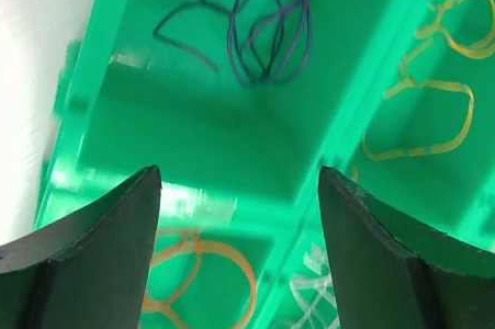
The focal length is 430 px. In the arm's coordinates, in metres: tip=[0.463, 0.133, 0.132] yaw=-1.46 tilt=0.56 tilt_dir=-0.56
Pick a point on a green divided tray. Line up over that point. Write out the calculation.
Green divided tray: pixel (142, 104)
Going straight down, the gripper lands at: (170, 78)
Offset right in the picture ≈ -0.017 m
Offset up in the picture ≈ -0.013 m
Picture right, in the arm's axes = (cos(yaw), sin(yaw)) = (cos(-1.46), sin(-1.46)) = (0.111, -0.994)
Picture up, in the arm's axes = (-sin(yaw), cos(yaw)) = (0.994, 0.111)
Move = offset right * picture right + offset up * picture up = -0.017 * (0.111, -0.994) + (-0.013) * (0.994, 0.111) = (-0.015, 0.015) m
New position = tip + move = (0.463, 0.133) + (-0.015, 0.015) = (0.448, 0.148) m
Distance to move = sqrt((-0.015)^2 + 0.015^2) = 0.021 m
Lined up before the move (within 0.02 m)? 0.021 >= 0.02, so no
